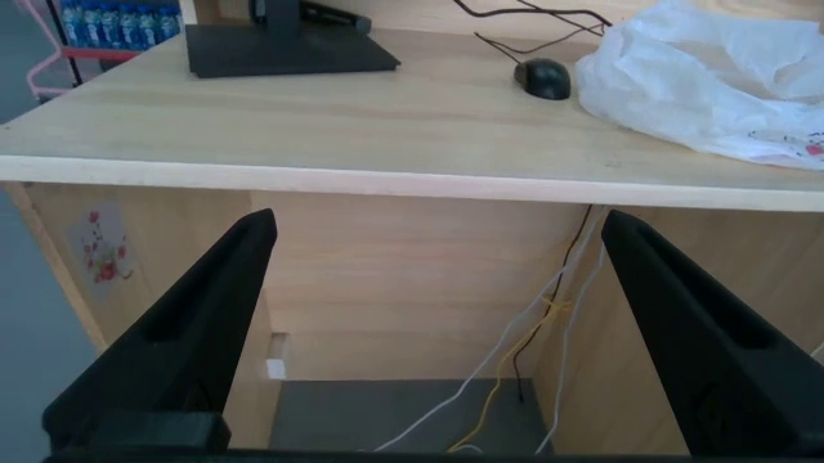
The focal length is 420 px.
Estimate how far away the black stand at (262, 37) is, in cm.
51.1
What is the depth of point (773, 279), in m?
0.54
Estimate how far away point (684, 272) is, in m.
0.10
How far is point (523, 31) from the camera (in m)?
0.68
